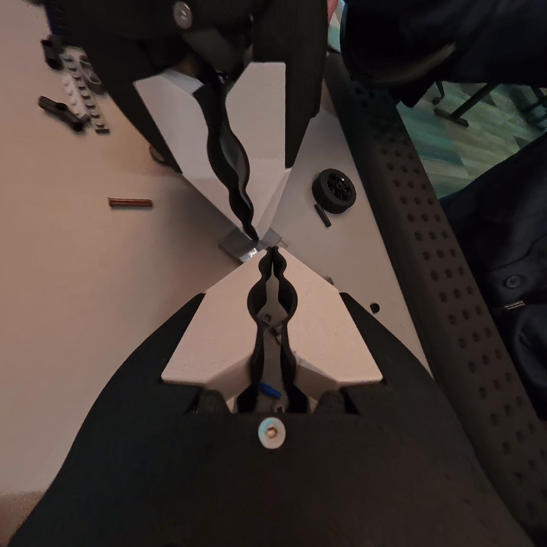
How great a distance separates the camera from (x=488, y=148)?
2.637 metres

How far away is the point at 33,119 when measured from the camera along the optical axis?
143 mm

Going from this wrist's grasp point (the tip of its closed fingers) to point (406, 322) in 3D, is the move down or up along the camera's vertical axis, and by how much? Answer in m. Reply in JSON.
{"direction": "down", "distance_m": 0.062}

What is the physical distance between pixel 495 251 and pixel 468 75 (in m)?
0.209

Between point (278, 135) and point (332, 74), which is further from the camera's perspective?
point (332, 74)

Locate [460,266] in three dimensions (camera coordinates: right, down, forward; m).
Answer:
(0.202, -0.008, 0.248)

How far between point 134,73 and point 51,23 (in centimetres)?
15.8

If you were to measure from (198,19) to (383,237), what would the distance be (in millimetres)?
224

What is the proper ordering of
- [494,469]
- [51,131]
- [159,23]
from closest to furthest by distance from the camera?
1. [159,23]
2. [51,131]
3. [494,469]

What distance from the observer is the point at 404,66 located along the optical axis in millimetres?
208

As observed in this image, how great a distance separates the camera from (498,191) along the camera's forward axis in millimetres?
255

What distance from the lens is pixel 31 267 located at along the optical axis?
0.397 feet

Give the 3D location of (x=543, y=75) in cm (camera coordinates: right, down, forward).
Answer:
(29.6, -21.8, 25.2)

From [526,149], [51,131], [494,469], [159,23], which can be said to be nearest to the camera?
[159,23]

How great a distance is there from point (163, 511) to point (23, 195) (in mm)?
174

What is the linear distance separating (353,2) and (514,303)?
1.056 feet

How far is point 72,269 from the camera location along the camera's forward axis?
0.128m

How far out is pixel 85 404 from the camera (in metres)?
0.113

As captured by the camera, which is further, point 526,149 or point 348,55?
point 526,149

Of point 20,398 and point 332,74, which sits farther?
point 332,74

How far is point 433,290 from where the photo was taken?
0.218 meters

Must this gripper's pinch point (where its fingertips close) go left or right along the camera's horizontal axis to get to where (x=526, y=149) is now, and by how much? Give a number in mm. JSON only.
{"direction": "right", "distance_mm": 293}

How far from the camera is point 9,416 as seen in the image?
102mm

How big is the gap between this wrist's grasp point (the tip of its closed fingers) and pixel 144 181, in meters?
0.103

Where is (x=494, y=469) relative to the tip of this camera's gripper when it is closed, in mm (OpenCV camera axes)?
(177, 173, 32)

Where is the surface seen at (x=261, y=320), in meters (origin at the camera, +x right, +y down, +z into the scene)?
(-0.009, 0.033, 0.161)

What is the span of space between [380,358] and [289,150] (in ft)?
0.306
